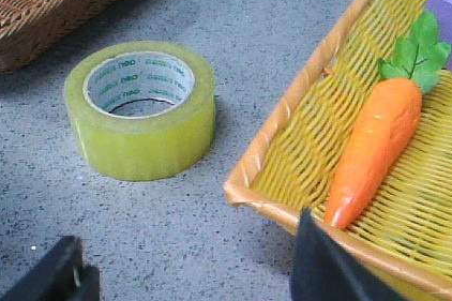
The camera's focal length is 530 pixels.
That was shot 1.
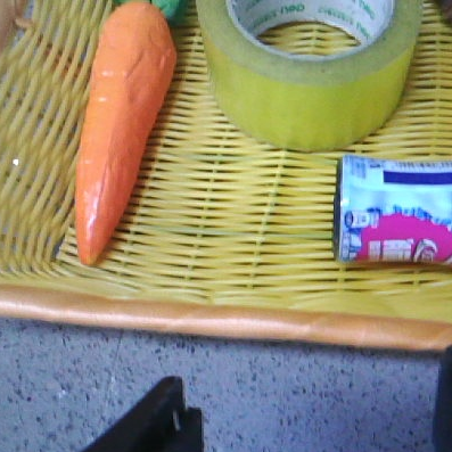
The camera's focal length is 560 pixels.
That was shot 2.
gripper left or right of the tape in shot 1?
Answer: right
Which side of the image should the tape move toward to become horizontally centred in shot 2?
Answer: left
